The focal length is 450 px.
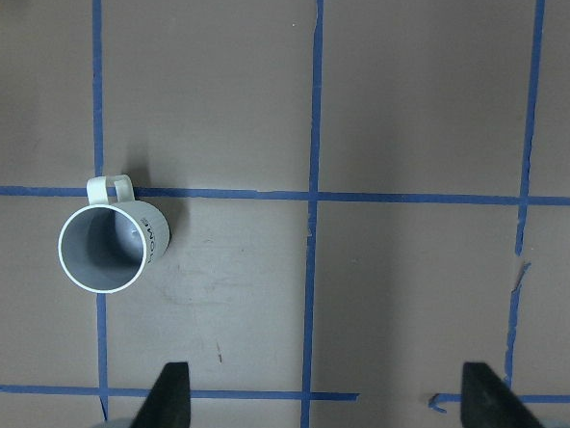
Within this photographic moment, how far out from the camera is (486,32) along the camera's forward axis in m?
0.48

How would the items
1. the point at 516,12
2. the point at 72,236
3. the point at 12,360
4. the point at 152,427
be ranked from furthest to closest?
the point at 12,360 > the point at 516,12 > the point at 72,236 > the point at 152,427

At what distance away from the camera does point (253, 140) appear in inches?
19.49

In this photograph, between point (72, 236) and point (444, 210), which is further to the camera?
point (444, 210)

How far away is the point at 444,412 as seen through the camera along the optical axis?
53.3 centimetres

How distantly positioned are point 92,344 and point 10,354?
99 millimetres

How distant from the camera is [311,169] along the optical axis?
1.637 feet

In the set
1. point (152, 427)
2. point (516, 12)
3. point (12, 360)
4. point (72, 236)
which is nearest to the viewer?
point (152, 427)

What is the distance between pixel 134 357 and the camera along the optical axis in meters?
0.53

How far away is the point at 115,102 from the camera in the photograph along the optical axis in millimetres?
490

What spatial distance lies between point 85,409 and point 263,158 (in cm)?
36.6

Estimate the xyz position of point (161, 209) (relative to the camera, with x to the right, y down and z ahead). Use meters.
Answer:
(-0.140, -0.005, 0.507)

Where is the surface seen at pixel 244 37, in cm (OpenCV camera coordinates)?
(-4.4, -19.1, 48.1)

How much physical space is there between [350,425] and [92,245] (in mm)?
364

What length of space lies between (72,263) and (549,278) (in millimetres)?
519

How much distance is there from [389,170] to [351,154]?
0.150 feet

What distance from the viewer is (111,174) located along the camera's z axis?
50.1 cm

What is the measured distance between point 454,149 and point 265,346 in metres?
0.31

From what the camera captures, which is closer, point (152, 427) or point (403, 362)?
point (152, 427)

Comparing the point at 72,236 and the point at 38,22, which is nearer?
the point at 72,236

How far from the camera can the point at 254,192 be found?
502 mm

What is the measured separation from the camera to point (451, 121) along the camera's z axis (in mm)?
492

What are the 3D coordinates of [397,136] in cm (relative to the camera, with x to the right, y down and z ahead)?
(12.5, -8.6, 49.4)
